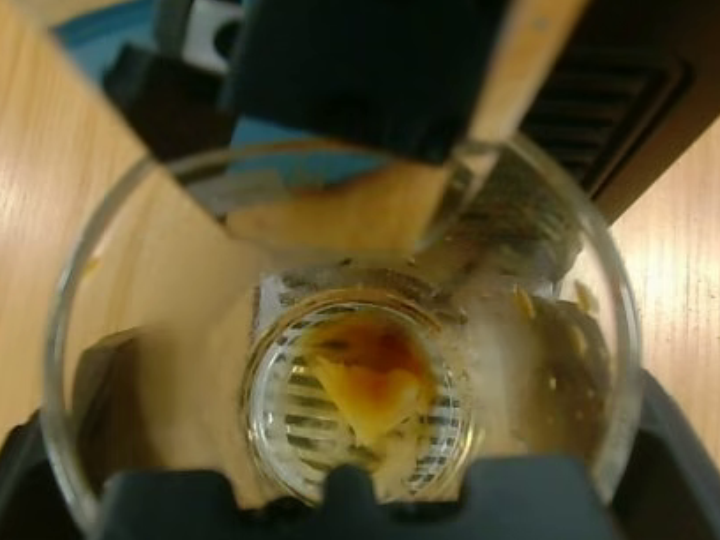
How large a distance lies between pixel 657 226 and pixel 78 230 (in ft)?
0.658

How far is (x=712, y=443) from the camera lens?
0.156m

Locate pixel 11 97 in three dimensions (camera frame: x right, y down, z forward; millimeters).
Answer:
(-137, -67, 214)

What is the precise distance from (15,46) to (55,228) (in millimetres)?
81

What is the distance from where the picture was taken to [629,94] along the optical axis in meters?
0.073

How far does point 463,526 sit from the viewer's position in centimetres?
4.8

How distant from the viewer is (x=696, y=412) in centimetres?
15.9

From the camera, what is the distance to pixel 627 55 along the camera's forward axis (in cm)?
6.6

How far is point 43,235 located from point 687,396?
0.743ft

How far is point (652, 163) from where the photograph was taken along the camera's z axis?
90 millimetres

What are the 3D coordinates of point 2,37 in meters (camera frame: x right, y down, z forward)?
(-0.144, -0.093, 0.223)

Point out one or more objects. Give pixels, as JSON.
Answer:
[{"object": "clear glass tumbler", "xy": [343, 325]}, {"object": "coffee", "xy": [366, 380]}]

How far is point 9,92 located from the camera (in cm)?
21.4

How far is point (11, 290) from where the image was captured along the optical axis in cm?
18.9

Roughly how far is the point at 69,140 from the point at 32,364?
3.38 inches
